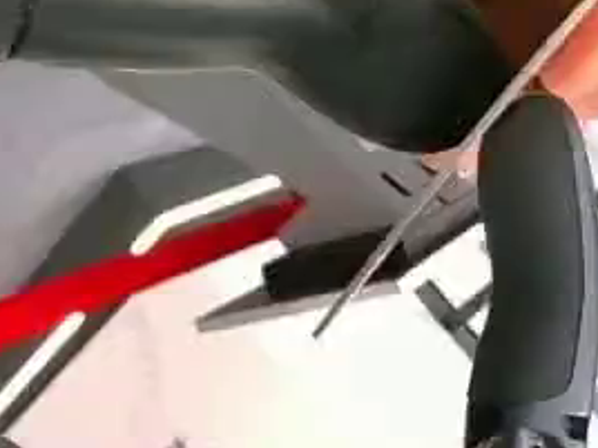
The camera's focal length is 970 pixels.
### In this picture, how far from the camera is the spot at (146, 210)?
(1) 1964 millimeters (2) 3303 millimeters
(2)

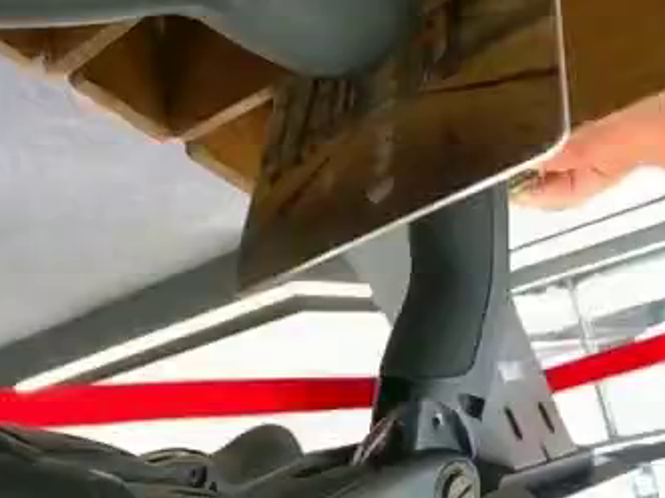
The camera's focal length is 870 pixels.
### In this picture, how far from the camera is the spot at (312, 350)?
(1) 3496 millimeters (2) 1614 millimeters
(1)

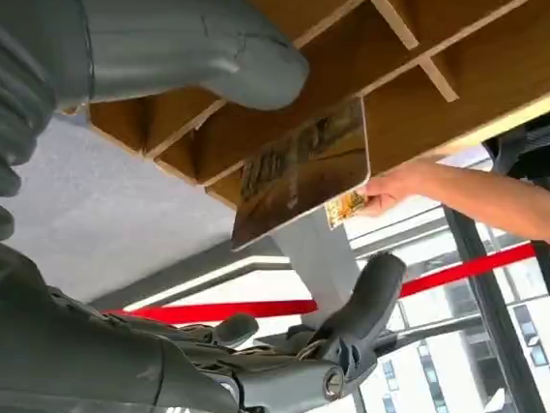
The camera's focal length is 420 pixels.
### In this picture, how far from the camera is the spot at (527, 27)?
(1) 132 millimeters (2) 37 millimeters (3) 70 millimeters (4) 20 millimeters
(1)

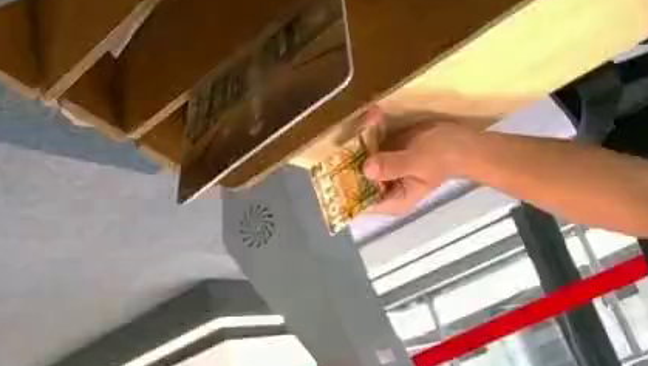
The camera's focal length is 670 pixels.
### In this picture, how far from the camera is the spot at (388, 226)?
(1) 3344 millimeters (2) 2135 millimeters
(1)

